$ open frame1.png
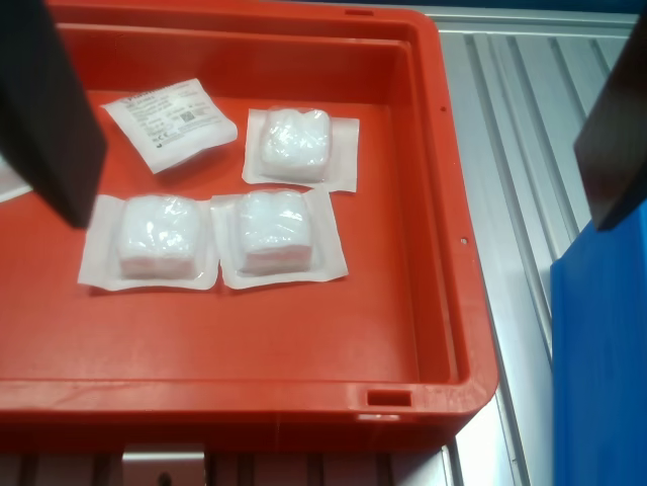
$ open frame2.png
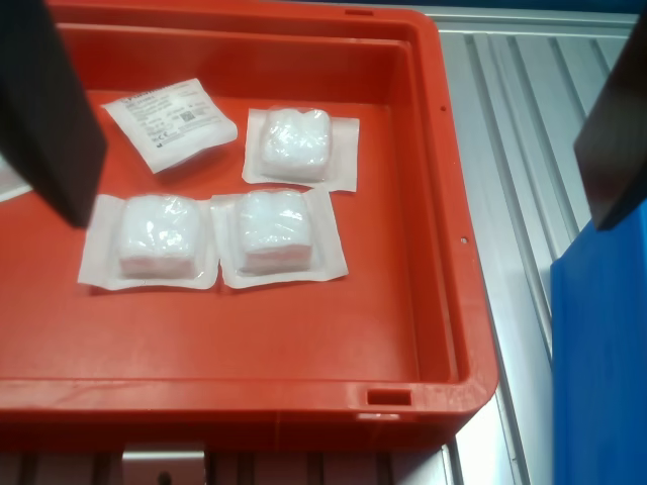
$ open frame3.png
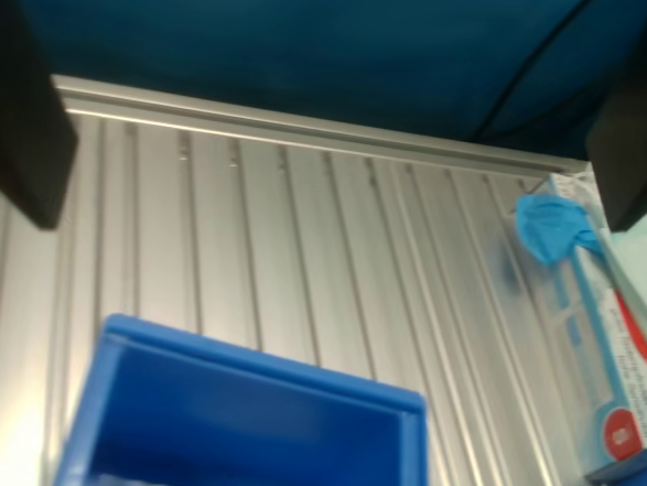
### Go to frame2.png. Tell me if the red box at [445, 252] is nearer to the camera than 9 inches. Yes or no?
no

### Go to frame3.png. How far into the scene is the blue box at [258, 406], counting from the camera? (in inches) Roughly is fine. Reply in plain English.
It's 13 inches away.

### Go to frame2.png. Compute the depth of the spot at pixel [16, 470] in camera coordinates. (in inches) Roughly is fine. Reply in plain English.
Looks like 13 inches.

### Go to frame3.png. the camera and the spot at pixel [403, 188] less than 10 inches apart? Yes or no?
no

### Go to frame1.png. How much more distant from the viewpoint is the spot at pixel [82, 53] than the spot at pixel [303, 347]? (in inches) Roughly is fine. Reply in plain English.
Looks like 3 inches.

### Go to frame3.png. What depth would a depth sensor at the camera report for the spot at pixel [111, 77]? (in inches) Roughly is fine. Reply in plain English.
I'd estimate 23 inches.

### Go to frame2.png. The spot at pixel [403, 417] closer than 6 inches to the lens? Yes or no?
no

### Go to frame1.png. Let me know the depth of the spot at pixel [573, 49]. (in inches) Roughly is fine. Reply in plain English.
Close to 23 inches.

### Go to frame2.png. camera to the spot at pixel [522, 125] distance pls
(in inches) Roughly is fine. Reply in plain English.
About 20 inches.

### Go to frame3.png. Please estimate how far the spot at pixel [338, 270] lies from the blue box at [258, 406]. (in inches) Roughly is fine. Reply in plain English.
About 8 inches.

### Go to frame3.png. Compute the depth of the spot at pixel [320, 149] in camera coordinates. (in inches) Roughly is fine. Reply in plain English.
Roughly 22 inches.

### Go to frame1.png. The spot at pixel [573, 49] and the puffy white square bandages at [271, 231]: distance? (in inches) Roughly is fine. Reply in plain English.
It's about 14 inches.

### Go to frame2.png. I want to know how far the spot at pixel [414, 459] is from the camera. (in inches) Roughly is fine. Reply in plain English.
14 inches.

